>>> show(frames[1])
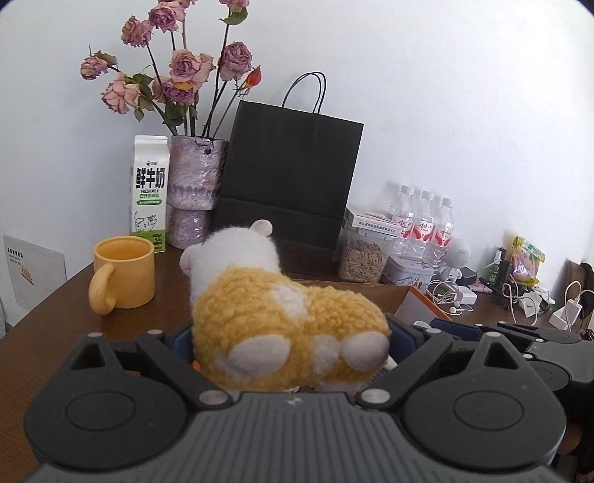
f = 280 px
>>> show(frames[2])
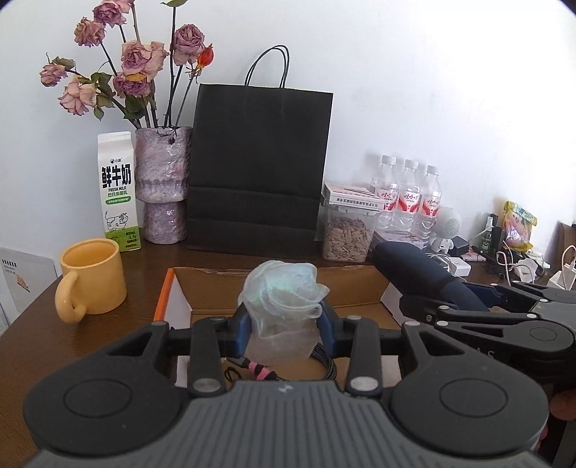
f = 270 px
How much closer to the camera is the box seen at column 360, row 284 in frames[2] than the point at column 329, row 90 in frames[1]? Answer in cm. 18.3 centimetres
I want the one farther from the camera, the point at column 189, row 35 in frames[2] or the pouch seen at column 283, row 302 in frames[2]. the point at column 189, row 35 in frames[2]
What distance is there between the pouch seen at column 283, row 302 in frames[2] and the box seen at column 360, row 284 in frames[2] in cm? 28.0 centimetres
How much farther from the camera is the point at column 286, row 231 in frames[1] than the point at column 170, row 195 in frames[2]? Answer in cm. 8.0 centimetres
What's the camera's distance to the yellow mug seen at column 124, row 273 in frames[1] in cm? 31.3 centimetres
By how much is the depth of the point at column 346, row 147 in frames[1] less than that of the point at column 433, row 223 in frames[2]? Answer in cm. 9.8 centimetres
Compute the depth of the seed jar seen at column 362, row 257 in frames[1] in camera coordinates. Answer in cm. 57.1 centimetres
